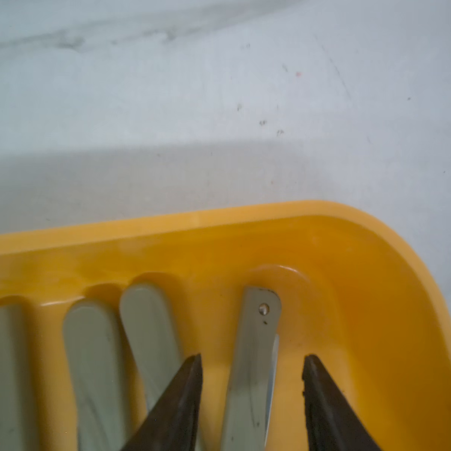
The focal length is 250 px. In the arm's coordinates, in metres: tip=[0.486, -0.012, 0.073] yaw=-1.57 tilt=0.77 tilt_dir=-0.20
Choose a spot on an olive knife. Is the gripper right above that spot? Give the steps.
Olive knife: at (259, 312)
Where the gripper would land: (242, 354)
Offset right in the image: about 0.008 m
Offset up in the image: about 0.019 m
Image right, in the arm's axes = (cos(yaw), sin(yaw)) = (cos(-1.57), sin(-1.57)) = (0.001, -1.000)
Image up, in the arm's axes = (-sin(yaw), cos(yaw)) = (1.000, 0.001)
Move = offset right * image right + offset up * image up = 0.008 * (0.001, -1.000) + 0.019 * (1.000, 0.001) = (0.019, -0.008) m
Target = tip + move = (0.486, -0.012) + (0.019, -0.008) = (0.505, -0.020) m
Distance to move = sqrt(0.019^2 + (-0.008)^2) = 0.021 m
Lined up (within 0.02 m)? 0.021 >= 0.02, so no
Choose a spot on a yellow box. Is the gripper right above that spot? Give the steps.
Yellow box: at (370, 235)
Where the gripper would land: (242, 354)
Offset right in the image: about 0.040 m
Offset up in the image: about 0.046 m
Image right, in the arm's axes = (cos(yaw), sin(yaw)) = (cos(-1.57), sin(-1.57)) = (0.001, -1.000)
Image up, in the arm's axes = (-sin(yaw), cos(yaw)) = (1.000, 0.001)
Move = offset right * image right + offset up * image up = 0.040 * (0.001, -1.000) + 0.046 * (1.000, 0.001) = (0.046, -0.040) m
Target = tip + move = (0.486, -0.012) + (0.046, -0.040) = (0.532, -0.052) m
Distance to move = sqrt(0.046^2 + (-0.040)^2) = 0.061 m
Lined up (within 0.02 m)? 0.061 >= 0.02, so no
